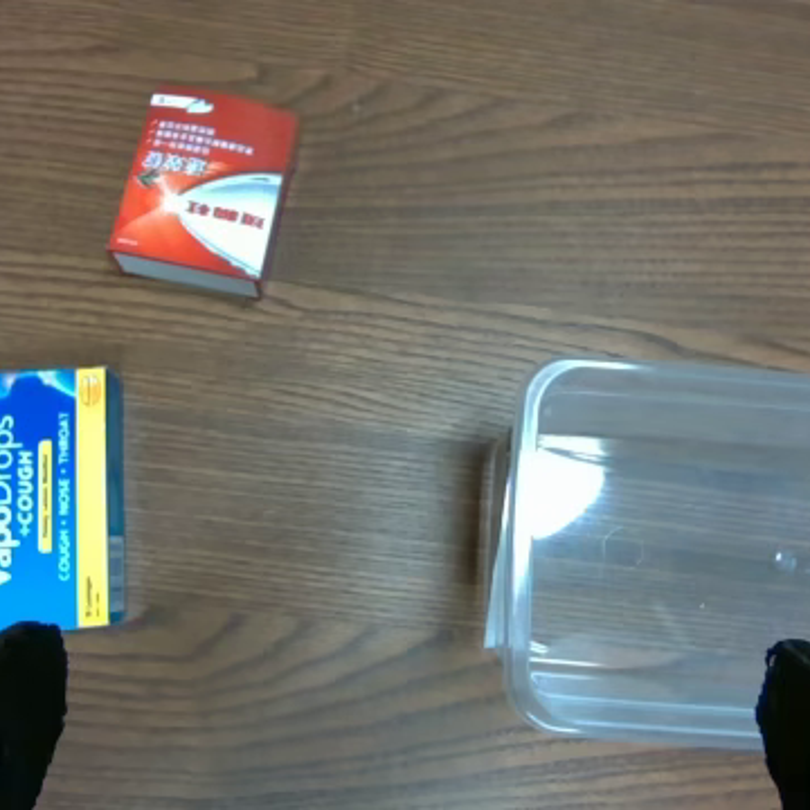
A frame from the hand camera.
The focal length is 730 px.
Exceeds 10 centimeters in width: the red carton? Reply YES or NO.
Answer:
NO.
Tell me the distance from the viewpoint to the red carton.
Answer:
33.4 centimeters.
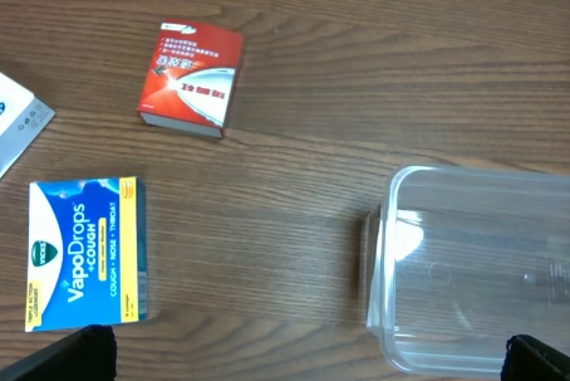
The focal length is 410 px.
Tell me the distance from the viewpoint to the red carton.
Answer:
33.6 centimeters.
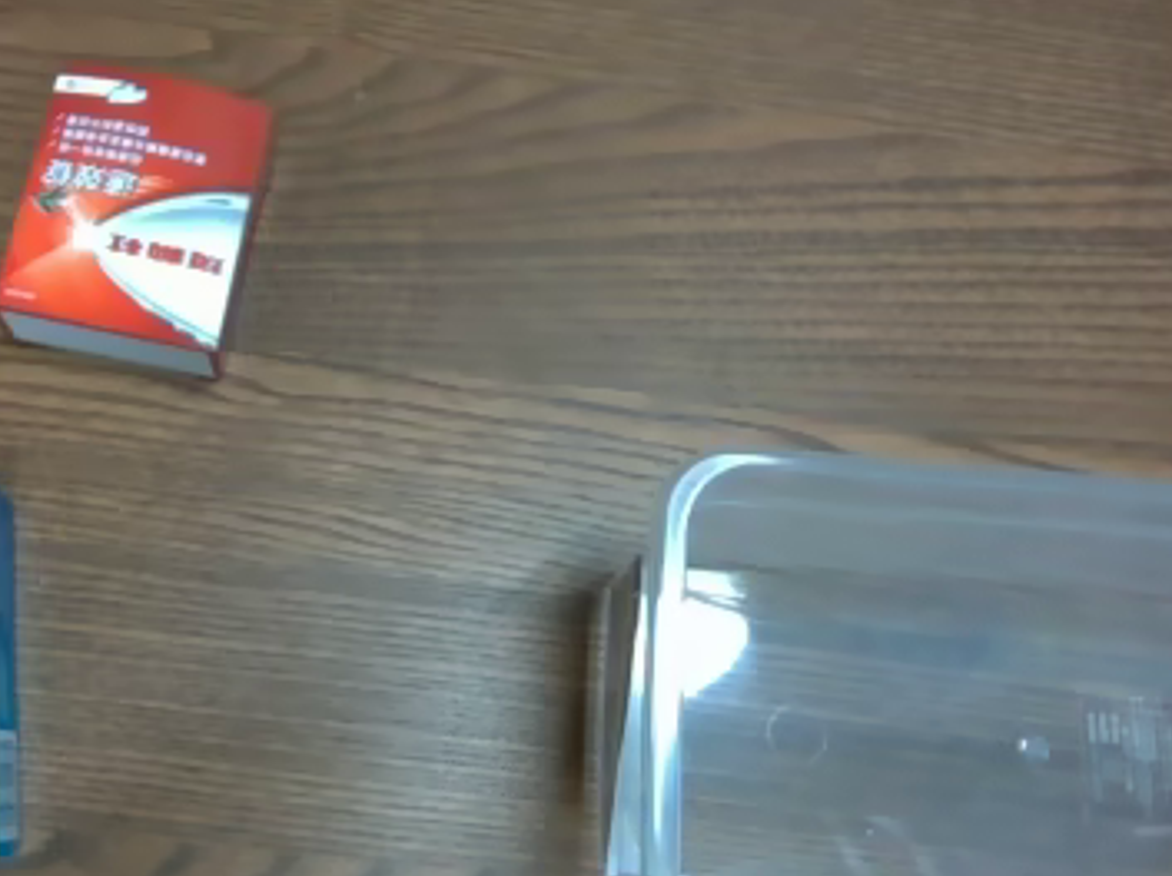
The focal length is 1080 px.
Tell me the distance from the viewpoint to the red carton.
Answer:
33.6 centimeters.
